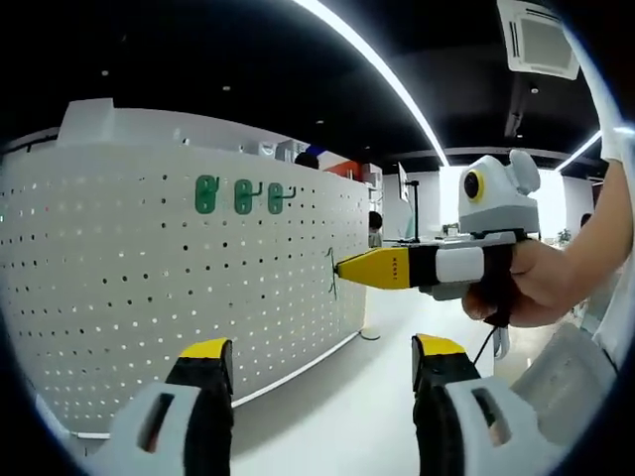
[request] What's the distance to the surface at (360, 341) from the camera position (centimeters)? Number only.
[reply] 46.2
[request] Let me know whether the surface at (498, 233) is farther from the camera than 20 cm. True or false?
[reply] False
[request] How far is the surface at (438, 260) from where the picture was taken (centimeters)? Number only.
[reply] 11.2
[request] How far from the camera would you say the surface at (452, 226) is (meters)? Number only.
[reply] 3.586
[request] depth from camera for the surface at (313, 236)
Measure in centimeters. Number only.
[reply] 35.1
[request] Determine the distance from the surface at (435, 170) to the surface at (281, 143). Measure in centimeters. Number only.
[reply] 455.6
